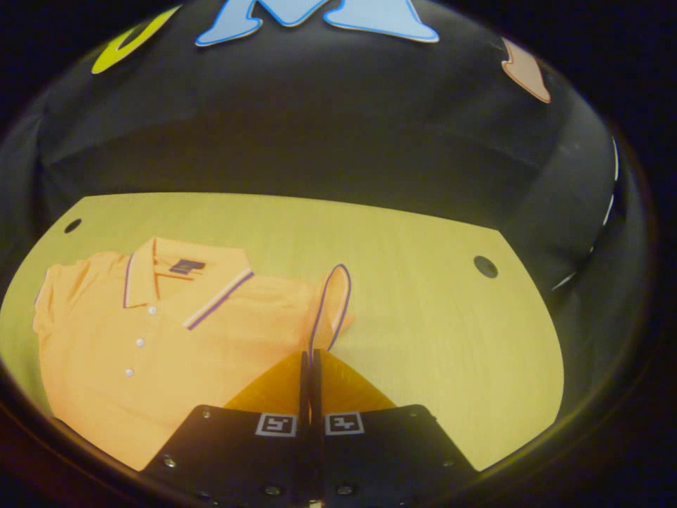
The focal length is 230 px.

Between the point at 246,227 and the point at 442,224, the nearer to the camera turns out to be the point at 246,227.
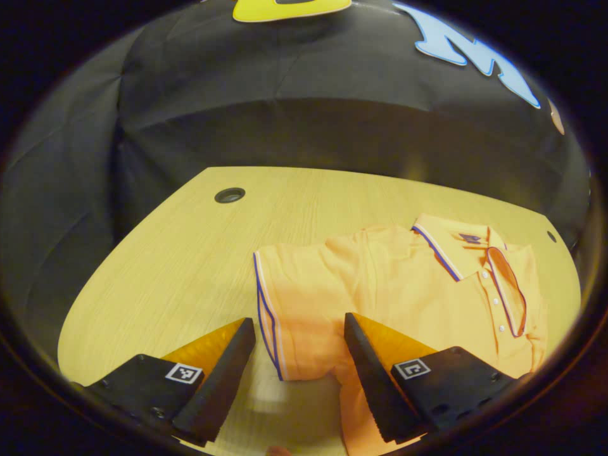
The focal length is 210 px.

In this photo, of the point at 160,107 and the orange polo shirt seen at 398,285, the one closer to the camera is the orange polo shirt seen at 398,285.
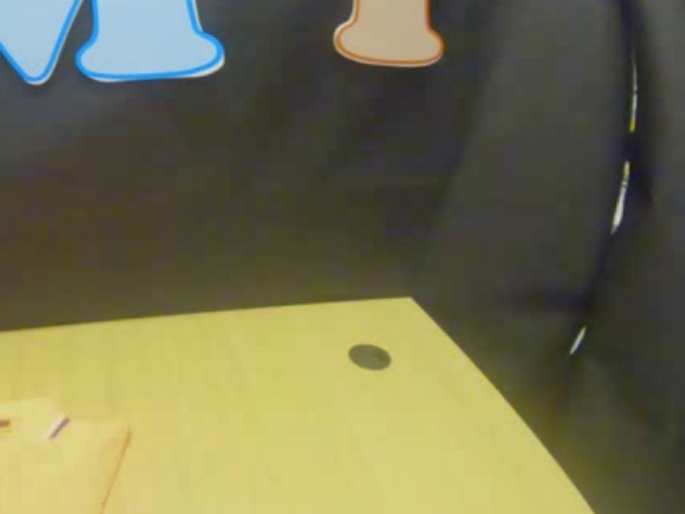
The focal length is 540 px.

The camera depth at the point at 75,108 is 50.6 centimetres.
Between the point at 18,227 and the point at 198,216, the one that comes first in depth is the point at 18,227.
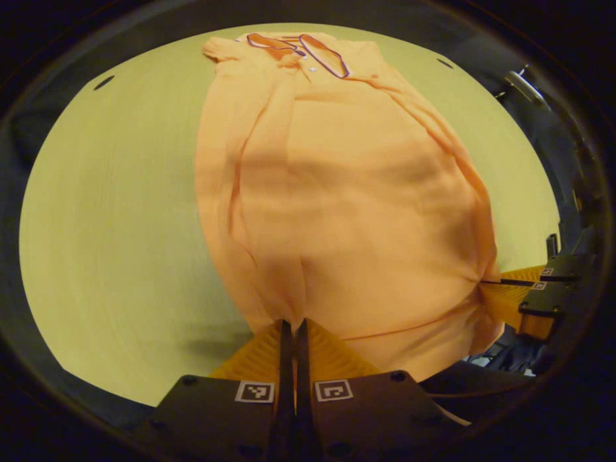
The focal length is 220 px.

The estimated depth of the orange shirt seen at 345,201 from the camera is 14.9 centimetres.
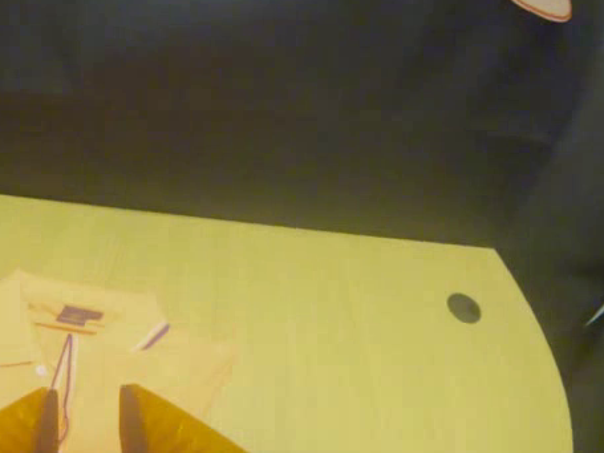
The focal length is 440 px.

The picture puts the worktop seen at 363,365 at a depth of 41.3 centimetres.
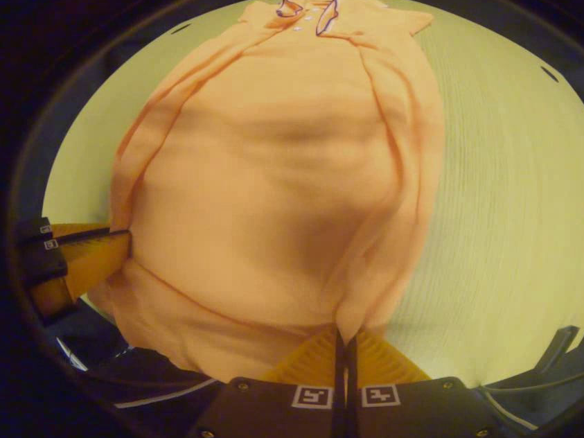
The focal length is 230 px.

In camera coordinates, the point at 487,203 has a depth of 11.1 centimetres.
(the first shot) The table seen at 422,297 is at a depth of 27.2 centimetres.
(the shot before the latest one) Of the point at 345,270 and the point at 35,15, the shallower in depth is the point at 35,15.
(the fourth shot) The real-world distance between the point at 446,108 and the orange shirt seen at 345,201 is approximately 25.5 centimetres.
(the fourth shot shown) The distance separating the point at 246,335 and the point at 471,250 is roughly 20.9 centimetres.
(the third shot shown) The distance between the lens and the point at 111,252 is 60.8 centimetres.
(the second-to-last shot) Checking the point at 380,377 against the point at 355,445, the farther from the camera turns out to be the point at 380,377.
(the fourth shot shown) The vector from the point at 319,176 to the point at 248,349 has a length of 13.7 centimetres.
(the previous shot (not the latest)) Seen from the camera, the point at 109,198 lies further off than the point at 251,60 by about 9.1 centimetres.
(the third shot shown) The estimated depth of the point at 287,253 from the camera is 71.8 centimetres.
